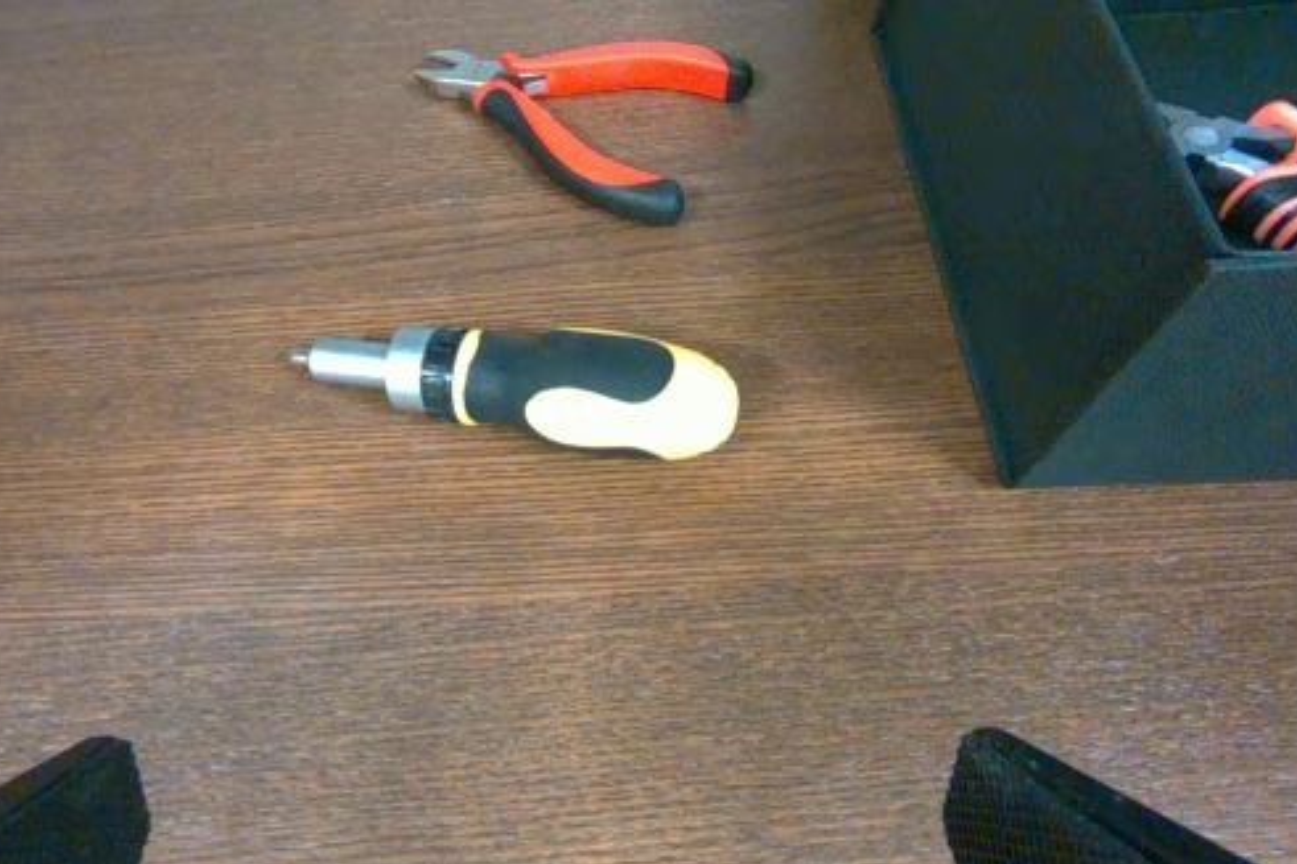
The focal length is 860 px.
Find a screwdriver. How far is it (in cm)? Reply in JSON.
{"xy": [606, 392], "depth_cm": 19.7}
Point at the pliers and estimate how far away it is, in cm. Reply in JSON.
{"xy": [682, 67], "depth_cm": 27.7}
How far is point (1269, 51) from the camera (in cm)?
27.7
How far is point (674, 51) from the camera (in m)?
0.278
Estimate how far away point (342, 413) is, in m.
0.233
